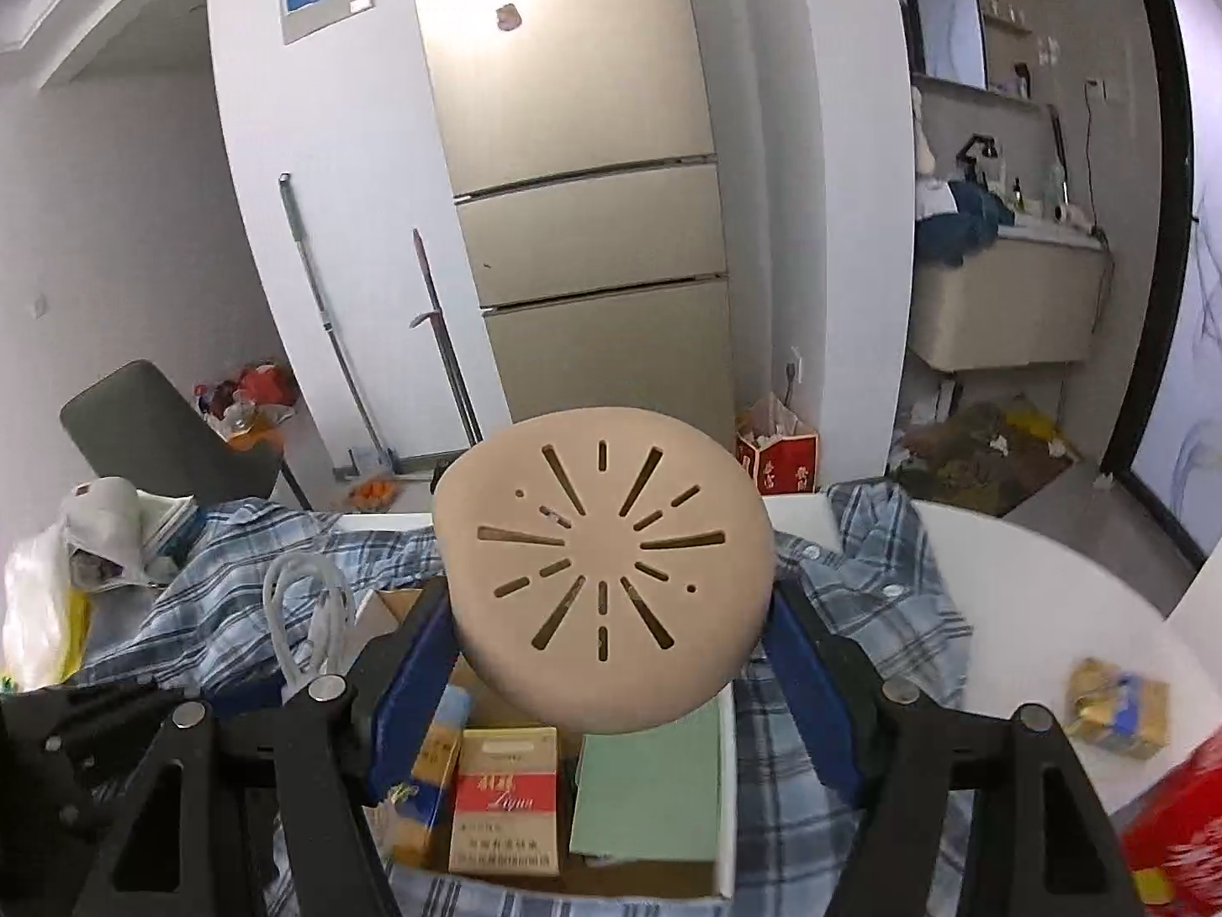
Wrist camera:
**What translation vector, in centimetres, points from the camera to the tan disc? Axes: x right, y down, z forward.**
[0.0, 2.1, 11.3]

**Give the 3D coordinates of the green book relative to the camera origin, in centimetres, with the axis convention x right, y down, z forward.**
[1.8, 16.5, 21.5]

